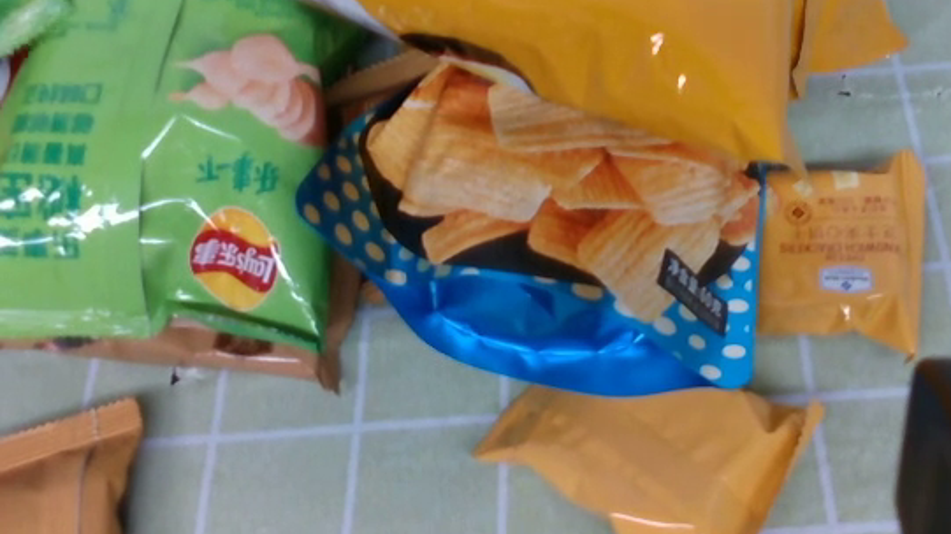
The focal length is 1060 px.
If you use the blue chip bag located at (514, 311) as a reference, is the yellow packet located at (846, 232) on the left or the right in the photo? Answer: right
Robot gripper fingers open to 0.02m: is the yellow packet narrow enough to fit between them? Reply YES or NO. Answer: NO
